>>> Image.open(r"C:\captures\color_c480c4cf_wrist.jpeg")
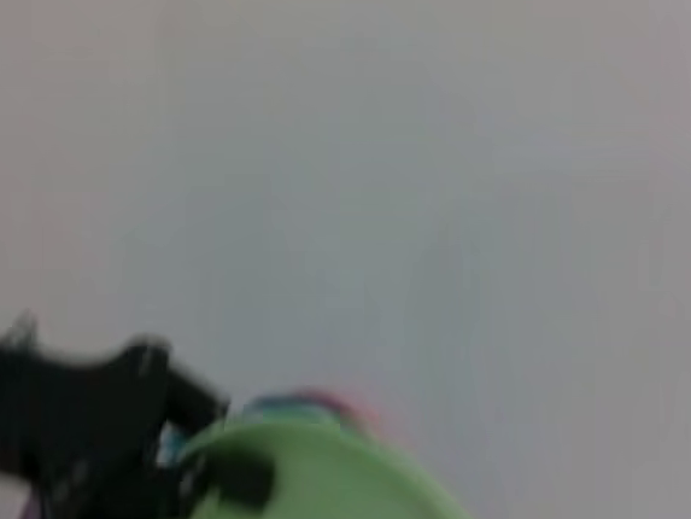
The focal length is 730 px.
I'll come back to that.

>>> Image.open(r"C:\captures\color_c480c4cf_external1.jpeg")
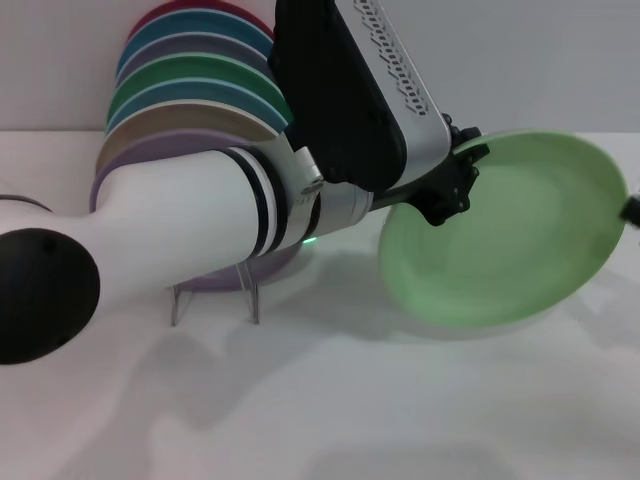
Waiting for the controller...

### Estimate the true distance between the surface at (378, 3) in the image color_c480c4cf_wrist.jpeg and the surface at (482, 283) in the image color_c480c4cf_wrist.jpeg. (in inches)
Roughly 8.0 inches.

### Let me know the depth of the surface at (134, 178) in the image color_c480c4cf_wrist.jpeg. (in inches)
Roughly 24.9 inches.

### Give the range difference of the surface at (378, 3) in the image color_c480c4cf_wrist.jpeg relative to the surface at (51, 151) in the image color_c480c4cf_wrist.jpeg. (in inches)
Roughly -6.3 inches.

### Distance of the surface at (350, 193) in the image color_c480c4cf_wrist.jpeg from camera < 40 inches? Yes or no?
Yes.

